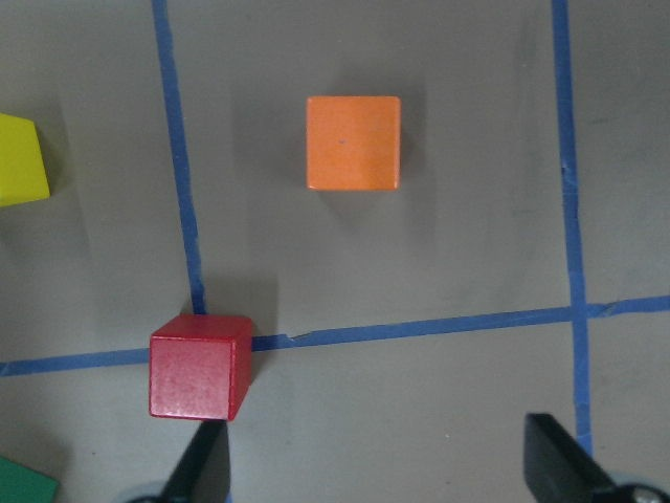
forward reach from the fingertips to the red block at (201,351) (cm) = 10.9
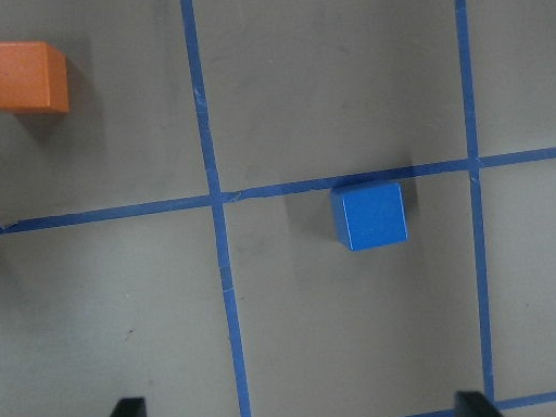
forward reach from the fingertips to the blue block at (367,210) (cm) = 25.3
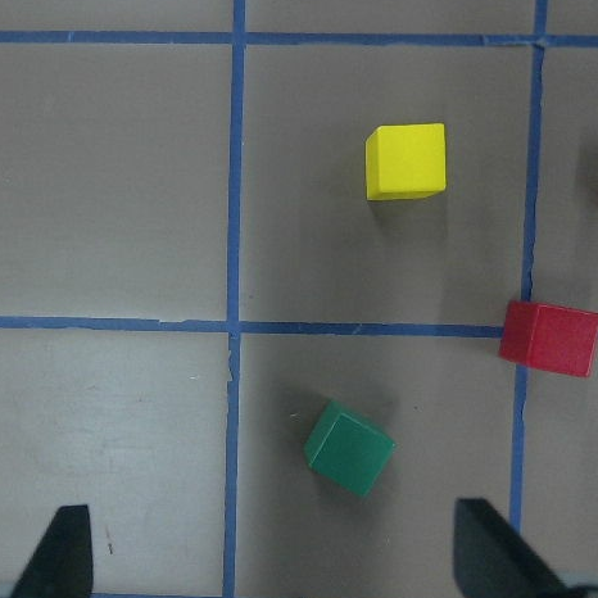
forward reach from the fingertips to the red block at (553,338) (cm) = 28.2
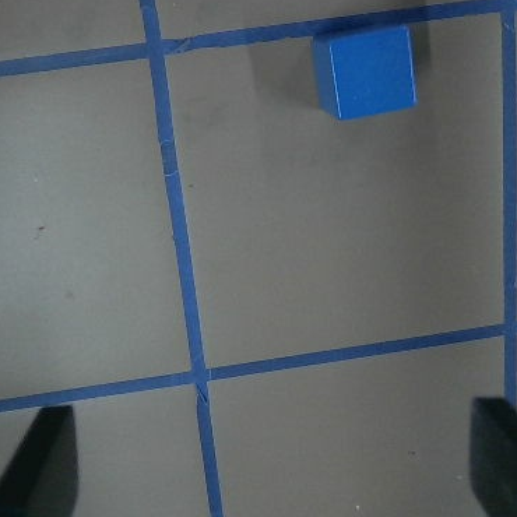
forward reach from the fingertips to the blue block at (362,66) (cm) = 23.4
